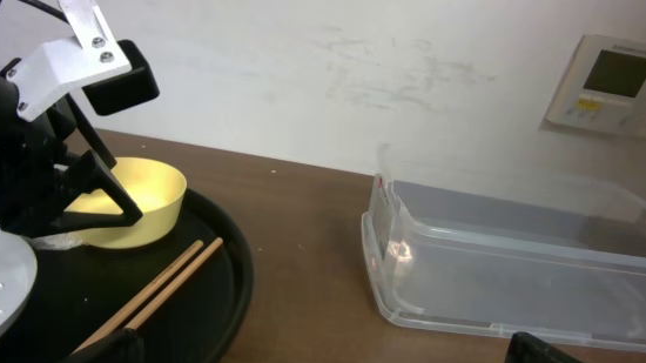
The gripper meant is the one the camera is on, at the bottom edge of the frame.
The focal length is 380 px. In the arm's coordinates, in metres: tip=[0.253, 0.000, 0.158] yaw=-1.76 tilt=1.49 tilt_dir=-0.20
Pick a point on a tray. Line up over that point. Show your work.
Tray: at (92, 277)
Where the gripper would land: below the image
Offset right in the image ≈ -0.172 m
Offset up in the image ≈ 0.187 m
Image right, in the arm's axes = (cos(yaw), sin(yaw)) = (cos(-1.76), sin(-1.76)) = (-0.188, -0.982)
Image up, in the arm's axes = (-sin(yaw), cos(yaw)) = (0.982, -0.188)
Move = offset right × image right + offset up × image up = -0.172 × (-0.188, -0.982) + 0.187 × (0.982, -0.188) = (0.216, 0.134) m
New position = tip + move = (0.253, 0.000) + (0.216, 0.134) = (0.469, 0.134) m
Length of the move = √(0.216² + 0.134²) = 0.254 m
Lined up before moving (within 0.02 m)? 0.254 ≥ 0.02, so no
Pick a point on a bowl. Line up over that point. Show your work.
Bowl: at (154, 182)
Where the gripper would land: below the image
Offset right in the image ≈ -0.166 m
Offset up in the image ≈ 0.310 m
Image right, in the arm's axes = (cos(yaw), sin(yaw)) = (cos(-1.76), sin(-1.76)) = (-0.188, -0.982)
Image up, in the arm's axes = (-sin(yaw), cos(yaw)) = (0.982, -0.188)
Move = offset right × image right + offset up × image up = -0.166 × (-0.188, -0.982) + 0.310 × (0.982, -0.188) = (0.336, 0.105) m
New position = tip + move = (0.253, 0.000) + (0.336, 0.105) = (0.589, 0.105) m
Length of the move = √(0.336² + 0.105²) = 0.352 m
Lined up before moving (within 0.02 m)? 0.352 ≥ 0.02, so no
